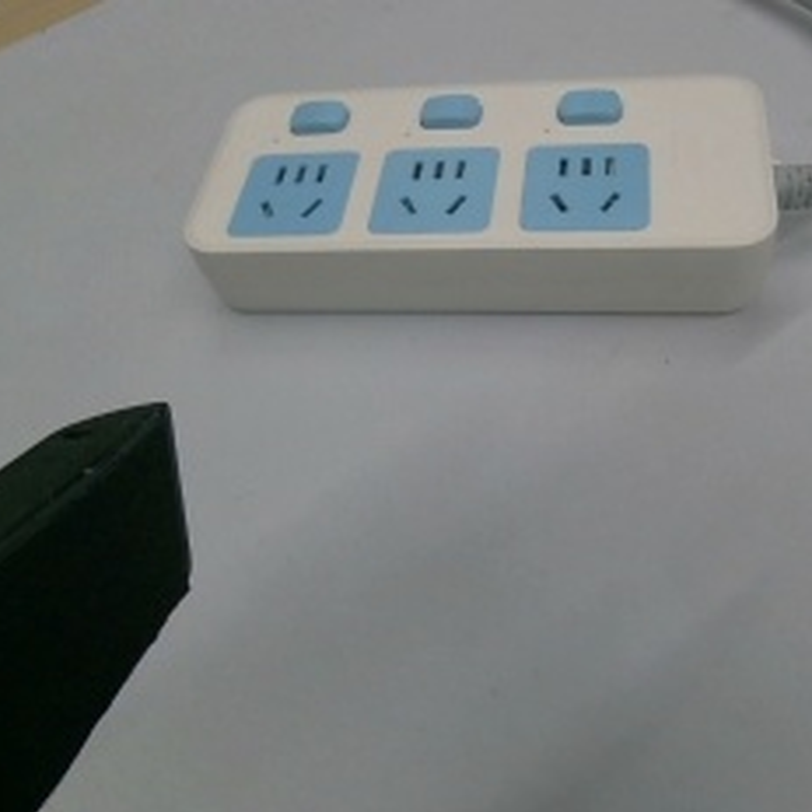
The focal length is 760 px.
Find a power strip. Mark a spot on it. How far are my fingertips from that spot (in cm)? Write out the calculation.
Where the fingertips would meet: at (565, 434), depth ~ 11.2 cm
Power strip: at (491, 194), depth ~ 21.1 cm
Forward = object depth - fingertip depth = 21.1 - 11.2 = 9.9 cm
Right of the fingertips ~ -1.1 cm
Down from the fingertips ~ -6.5 cm
Distance = sqrt(forward**2 + right**2 + down**2) = sqrt(9.9**2 + (-1.1)**2 + (-6.5)**2) = 11.9 cm
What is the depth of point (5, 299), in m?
0.256
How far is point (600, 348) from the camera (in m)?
0.216
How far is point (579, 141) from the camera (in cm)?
21.9
